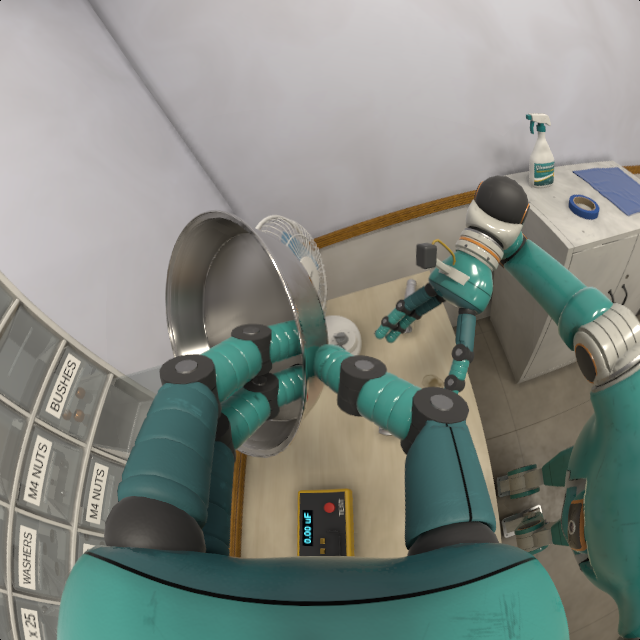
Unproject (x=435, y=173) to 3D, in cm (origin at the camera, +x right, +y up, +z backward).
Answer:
(41.4, 52.5, -81.8)

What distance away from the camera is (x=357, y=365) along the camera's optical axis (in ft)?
0.338

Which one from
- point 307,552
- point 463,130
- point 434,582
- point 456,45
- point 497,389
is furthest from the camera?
point 497,389

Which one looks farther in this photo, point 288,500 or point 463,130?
point 463,130

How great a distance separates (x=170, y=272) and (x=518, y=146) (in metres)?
1.159

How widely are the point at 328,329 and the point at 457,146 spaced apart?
775 millimetres

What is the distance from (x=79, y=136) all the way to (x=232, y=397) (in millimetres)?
699

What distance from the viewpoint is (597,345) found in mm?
224

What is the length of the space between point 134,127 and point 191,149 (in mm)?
258

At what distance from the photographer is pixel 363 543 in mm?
403

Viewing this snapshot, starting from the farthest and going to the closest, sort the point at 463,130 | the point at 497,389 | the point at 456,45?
the point at 497,389 → the point at 463,130 → the point at 456,45

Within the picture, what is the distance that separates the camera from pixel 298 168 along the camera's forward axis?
0.825m

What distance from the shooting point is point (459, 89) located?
0.565 metres

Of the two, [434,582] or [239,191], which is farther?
[239,191]

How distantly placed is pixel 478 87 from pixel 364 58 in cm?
38.5

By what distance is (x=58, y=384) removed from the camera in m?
0.182

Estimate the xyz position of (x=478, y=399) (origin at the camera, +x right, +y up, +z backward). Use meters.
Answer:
(0.807, -0.405, -1.185)

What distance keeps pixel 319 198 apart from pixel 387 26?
0.660 m

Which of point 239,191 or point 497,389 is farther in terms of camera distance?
point 497,389

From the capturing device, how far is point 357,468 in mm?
511

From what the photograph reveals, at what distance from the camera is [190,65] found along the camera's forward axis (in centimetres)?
50.4

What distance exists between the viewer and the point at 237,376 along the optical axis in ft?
0.281

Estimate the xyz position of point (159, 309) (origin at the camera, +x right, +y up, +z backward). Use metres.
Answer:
(-0.356, 0.023, -0.531)
